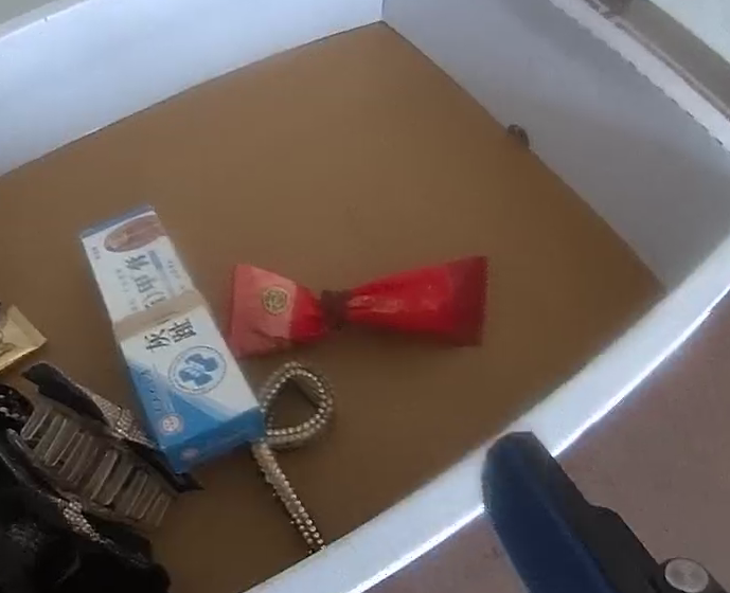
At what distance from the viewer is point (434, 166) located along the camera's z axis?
1.245ft

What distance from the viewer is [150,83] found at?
0.370 metres

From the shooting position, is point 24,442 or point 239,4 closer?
point 24,442

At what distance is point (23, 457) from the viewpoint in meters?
0.230

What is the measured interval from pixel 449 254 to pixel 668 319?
0.482 ft

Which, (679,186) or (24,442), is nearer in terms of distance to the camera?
(24,442)

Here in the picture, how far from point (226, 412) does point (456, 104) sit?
10.05 inches

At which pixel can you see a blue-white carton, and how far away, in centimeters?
(171,352), 27.2 centimeters

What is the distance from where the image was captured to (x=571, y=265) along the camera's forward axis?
352mm

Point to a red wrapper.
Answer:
[357,315]

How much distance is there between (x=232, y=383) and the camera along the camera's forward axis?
267mm

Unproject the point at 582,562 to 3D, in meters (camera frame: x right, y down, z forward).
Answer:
(0.031, 0.035, 0.079)

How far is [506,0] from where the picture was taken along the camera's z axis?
0.349 metres

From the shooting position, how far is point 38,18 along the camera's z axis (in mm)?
292

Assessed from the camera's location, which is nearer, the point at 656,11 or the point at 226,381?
the point at 226,381

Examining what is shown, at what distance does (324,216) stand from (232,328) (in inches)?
3.32

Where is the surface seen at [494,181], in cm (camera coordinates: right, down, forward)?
(7.8, -6.6, 37.7)

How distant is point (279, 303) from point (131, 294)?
0.074 metres

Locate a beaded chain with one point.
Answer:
(295, 426)

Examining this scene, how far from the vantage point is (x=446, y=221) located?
360mm
